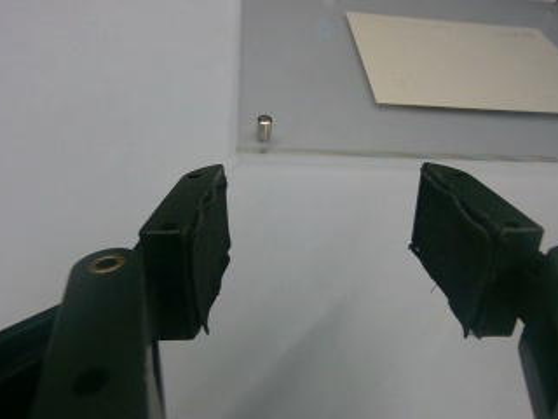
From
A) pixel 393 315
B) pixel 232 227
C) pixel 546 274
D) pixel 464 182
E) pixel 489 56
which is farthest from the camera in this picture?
pixel 489 56

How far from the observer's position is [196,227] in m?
0.08

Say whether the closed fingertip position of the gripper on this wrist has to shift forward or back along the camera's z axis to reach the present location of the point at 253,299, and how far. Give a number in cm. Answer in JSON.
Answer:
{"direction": "forward", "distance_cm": 4.5}

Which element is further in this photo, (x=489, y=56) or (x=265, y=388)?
(x=489, y=56)

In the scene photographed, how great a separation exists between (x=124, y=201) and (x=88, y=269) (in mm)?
113

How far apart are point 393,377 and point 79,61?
0.25 metres

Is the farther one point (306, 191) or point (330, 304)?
point (306, 191)

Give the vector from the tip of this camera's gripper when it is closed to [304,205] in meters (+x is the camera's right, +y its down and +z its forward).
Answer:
(0.002, 0.002, 0.078)

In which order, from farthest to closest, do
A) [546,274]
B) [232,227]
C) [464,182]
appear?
1. [232,227]
2. [464,182]
3. [546,274]

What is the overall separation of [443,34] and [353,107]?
153mm

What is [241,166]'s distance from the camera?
0.20 meters

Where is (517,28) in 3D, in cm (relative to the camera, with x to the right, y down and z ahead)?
(22.6, -17.1, 34.5)

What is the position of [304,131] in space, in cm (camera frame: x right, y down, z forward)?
(1.5, -4.5, 22.0)

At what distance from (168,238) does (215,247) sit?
0.02 m

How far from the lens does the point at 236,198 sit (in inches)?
7.26

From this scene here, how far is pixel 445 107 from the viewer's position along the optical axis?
248 mm

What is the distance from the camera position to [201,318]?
0.266ft

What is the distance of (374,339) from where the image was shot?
14.5 centimetres

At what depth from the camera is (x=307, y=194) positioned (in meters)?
0.19

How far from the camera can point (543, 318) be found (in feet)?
0.21

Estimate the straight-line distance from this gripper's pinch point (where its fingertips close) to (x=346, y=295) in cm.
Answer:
6.6

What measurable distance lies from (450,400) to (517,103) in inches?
8.68

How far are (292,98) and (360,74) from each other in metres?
0.06

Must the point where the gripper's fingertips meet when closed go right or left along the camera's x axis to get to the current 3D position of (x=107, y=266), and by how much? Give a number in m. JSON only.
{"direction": "left", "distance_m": 0.043}

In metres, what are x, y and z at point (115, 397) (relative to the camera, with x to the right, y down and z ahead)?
(-0.020, 0.023, 0.048)

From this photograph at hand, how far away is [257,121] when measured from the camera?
0.22 meters

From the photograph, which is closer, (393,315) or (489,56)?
(393,315)
